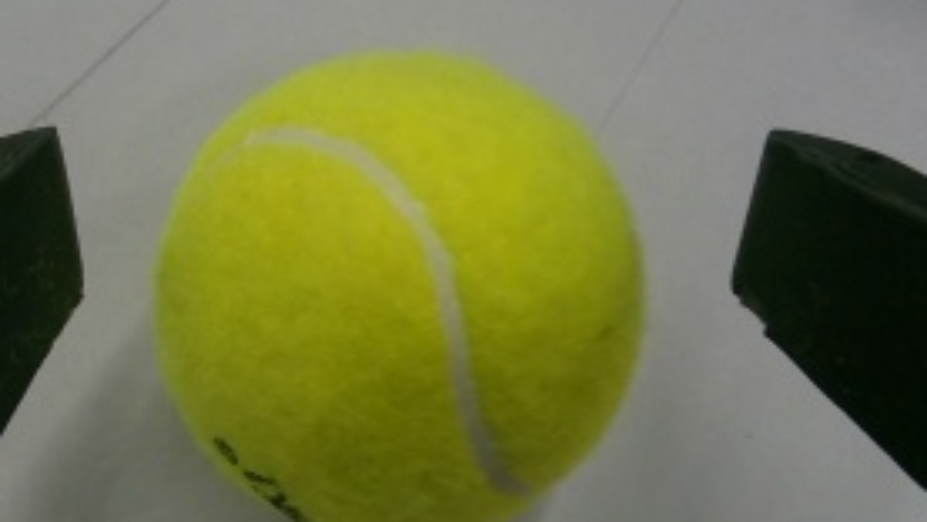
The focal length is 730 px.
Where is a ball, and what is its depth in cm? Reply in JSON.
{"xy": [399, 292], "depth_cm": 7.2}
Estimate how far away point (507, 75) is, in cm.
16.3
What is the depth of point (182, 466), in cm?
12.0
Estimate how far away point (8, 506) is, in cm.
11.3
